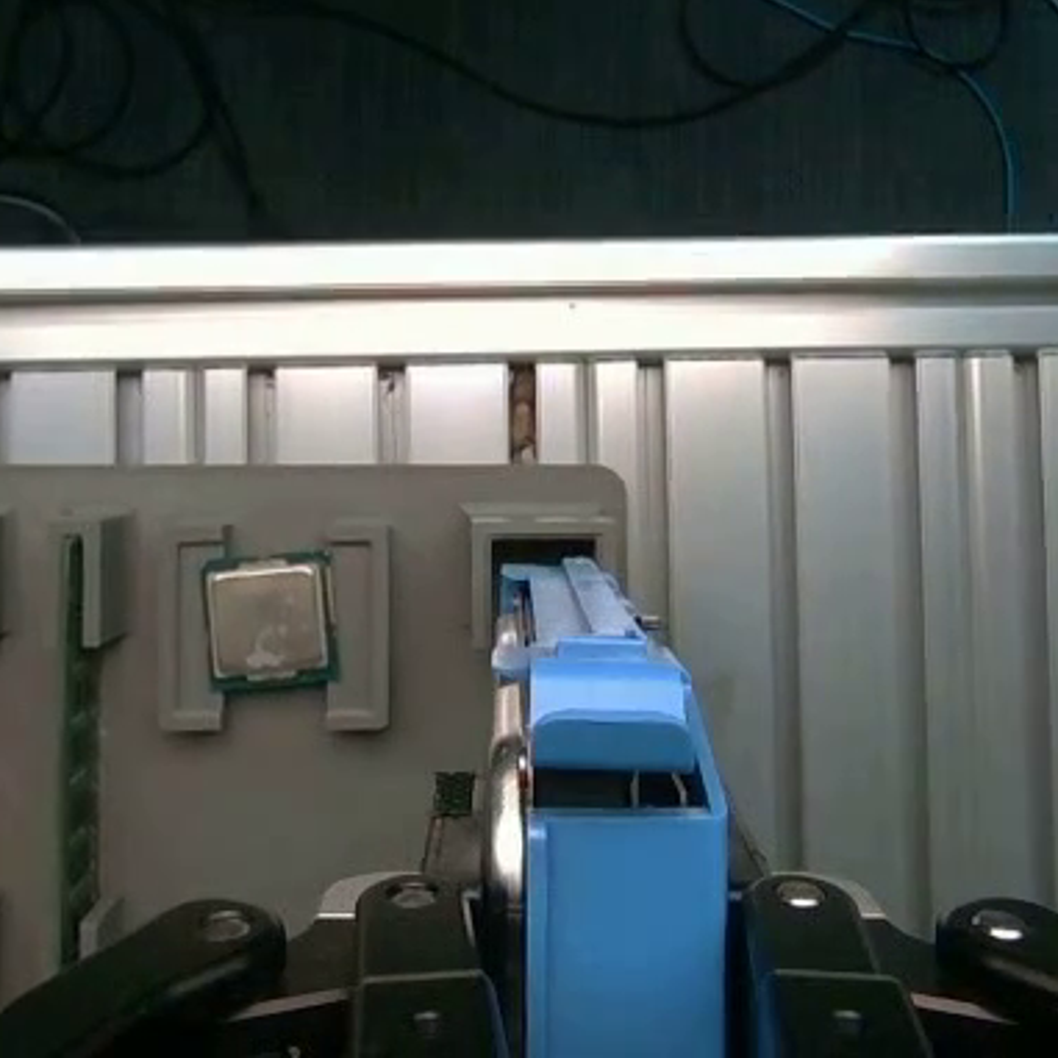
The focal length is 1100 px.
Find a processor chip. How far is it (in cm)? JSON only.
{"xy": [265, 626], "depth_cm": 31.2}
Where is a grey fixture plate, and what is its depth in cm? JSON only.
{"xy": [417, 506], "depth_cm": 32.7}
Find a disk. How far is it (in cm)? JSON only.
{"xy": [603, 784], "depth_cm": 12.0}
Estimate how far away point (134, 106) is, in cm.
118.7
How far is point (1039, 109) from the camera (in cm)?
122.9
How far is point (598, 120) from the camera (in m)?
1.208
